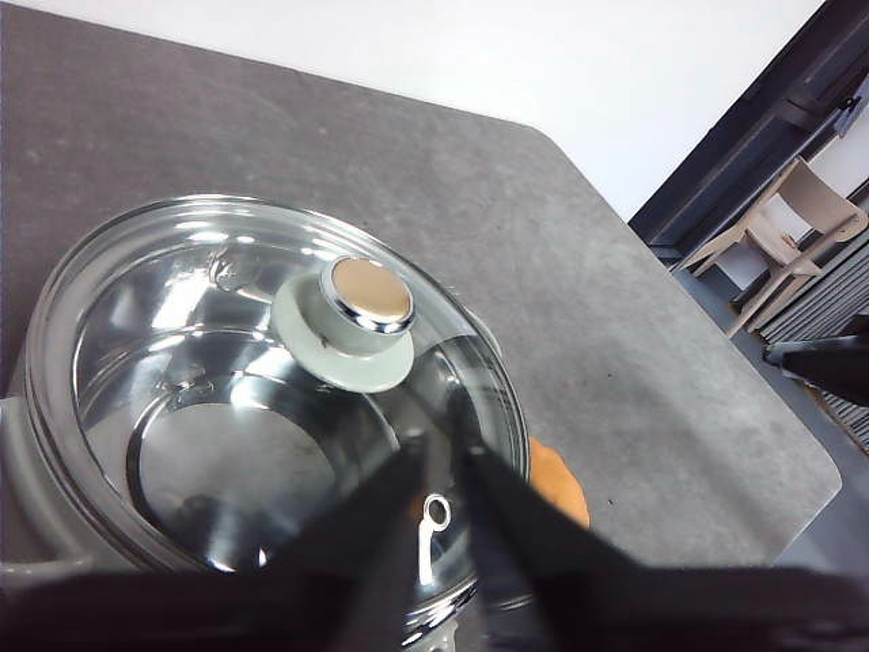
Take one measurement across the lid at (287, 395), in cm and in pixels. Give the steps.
True span: about 23.0 cm
Edge pixels: (27, 354), (524, 433)
Span in pixels = sqrt((524 - 27)^2 + (433 - 354)^2) = 503 px
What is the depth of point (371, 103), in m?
0.82
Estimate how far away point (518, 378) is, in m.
0.60
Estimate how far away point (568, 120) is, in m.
1.14
